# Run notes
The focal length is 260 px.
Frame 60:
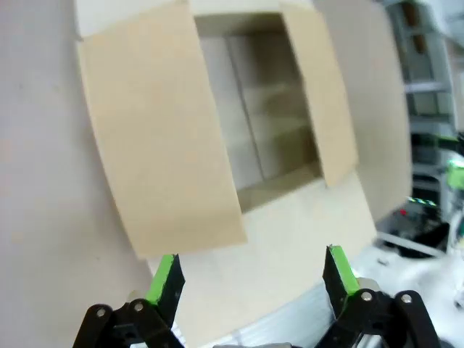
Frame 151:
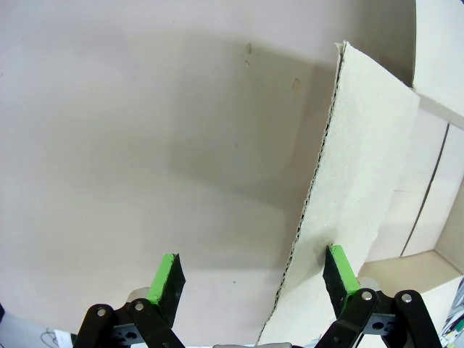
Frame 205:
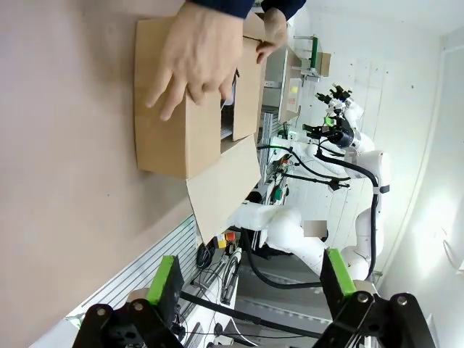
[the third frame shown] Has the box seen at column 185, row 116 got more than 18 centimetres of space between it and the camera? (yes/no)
Yes.
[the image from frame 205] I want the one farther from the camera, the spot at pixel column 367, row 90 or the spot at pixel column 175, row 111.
The spot at pixel column 367, row 90.
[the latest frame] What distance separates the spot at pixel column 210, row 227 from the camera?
About 47.3 centimetres.
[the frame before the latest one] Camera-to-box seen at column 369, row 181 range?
About 16.5 centimetres.
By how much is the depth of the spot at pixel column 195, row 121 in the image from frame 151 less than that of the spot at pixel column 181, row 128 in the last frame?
13.0 centimetres.
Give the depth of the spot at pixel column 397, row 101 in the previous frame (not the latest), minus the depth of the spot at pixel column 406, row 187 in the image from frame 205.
-237.9 centimetres.
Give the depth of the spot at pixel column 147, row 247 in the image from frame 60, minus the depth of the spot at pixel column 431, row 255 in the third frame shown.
-168.1 centimetres.
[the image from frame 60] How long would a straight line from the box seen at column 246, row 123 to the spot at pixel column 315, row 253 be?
About 23.2 centimetres.
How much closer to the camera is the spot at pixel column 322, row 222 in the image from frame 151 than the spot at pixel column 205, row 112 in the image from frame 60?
8.1 centimetres.
